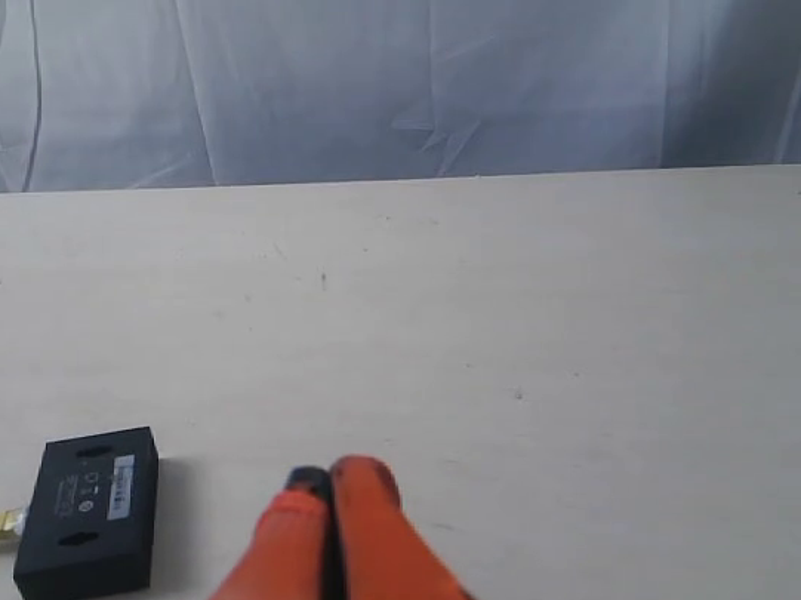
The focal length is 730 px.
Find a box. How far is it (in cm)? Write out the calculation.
Pixel: (92, 510)
Edges: (24, 518), (154, 518)
Apparent span = 154 - 24 = 130 px
Real span ~ 5.7 cm
Distance from the camera = focal length * real span / apparent span = 730 * 5.7 / 130 = 32.0 cm
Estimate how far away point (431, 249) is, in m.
0.563
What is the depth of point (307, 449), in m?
0.386
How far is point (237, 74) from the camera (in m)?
0.743
